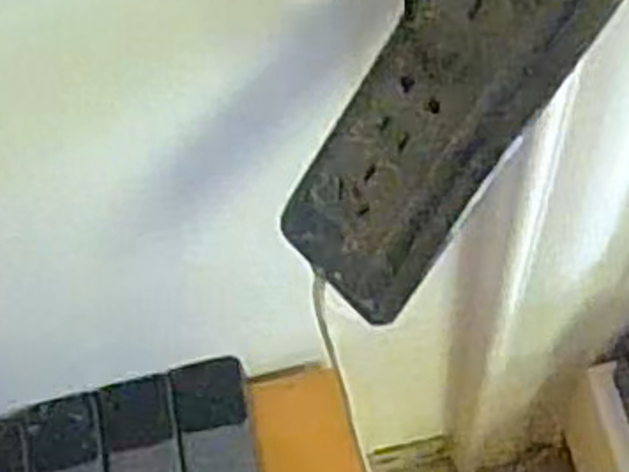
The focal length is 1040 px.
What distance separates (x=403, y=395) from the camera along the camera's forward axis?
3.850 feet

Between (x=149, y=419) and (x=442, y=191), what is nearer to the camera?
(x=442, y=191)

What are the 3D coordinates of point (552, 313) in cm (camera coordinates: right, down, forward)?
(19.3, 6.3, 82.9)

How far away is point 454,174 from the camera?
0.436 m

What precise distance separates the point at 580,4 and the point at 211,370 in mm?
487

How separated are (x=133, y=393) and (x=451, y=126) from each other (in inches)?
17.95

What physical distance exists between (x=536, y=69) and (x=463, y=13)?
0.121 feet

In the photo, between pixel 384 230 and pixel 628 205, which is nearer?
pixel 384 230

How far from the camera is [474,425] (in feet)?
3.407

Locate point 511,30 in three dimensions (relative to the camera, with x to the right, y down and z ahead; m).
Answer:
(0.078, -0.080, 0.409)

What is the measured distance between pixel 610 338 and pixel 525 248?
0.999 feet

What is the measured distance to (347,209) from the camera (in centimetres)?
45.6

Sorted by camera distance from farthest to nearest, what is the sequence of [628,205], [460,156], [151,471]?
[151,471]
[628,205]
[460,156]

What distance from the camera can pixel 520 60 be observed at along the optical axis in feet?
1.359

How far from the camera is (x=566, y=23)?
40.8cm

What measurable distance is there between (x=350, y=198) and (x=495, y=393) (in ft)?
1.789

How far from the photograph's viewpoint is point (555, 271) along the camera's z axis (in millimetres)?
754

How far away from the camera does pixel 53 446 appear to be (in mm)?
793

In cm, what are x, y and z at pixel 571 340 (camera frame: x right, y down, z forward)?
(23.4, 9.5, 92.9)

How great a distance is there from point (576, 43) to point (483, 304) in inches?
16.29

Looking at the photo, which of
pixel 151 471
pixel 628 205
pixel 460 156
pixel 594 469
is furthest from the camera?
pixel 594 469

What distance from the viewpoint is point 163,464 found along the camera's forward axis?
2.568ft
